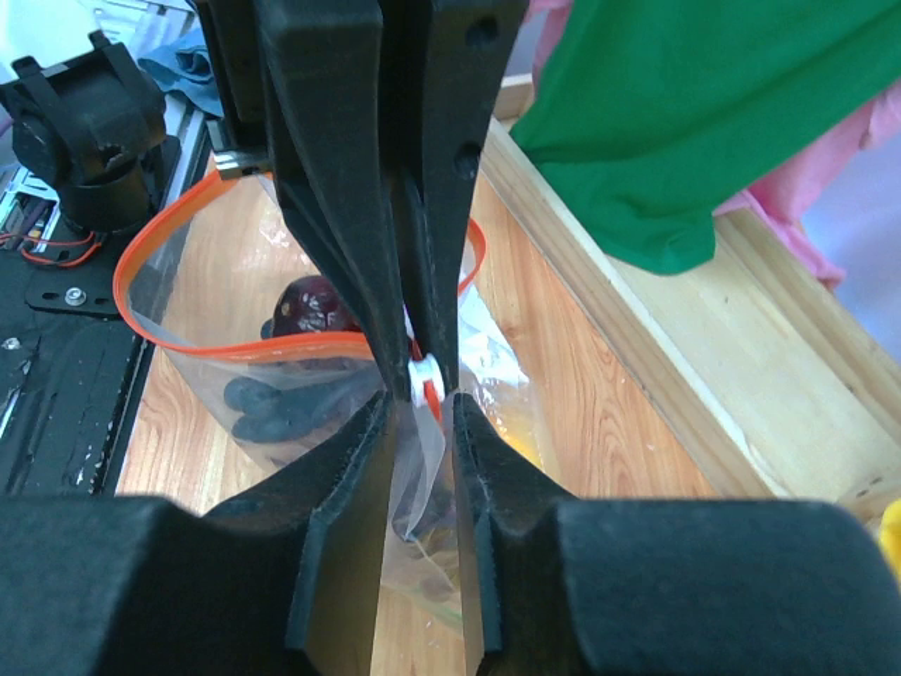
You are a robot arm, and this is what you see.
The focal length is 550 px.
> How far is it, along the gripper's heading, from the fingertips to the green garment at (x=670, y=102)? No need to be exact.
15 inches
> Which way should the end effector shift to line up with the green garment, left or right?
right
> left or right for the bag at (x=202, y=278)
left
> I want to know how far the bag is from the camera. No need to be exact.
18 inches
